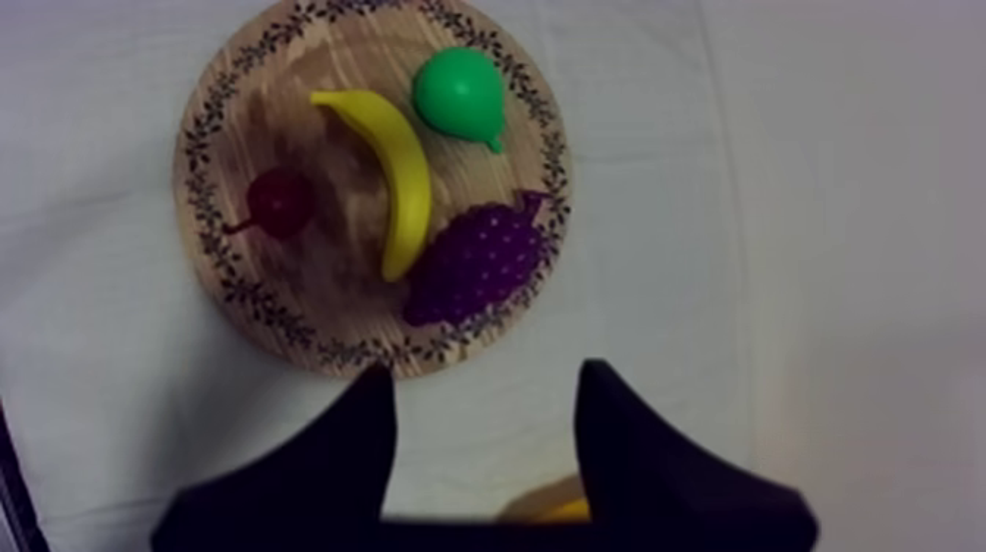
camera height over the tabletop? About 412mm.
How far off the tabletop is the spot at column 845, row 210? About 121mm.
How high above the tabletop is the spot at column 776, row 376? About 30mm.
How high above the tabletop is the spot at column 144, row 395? About 0mm.
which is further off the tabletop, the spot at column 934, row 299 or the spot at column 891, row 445 The spot at column 934, row 299.
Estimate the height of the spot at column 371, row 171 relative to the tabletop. About 0mm.
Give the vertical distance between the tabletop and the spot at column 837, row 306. About 106mm.
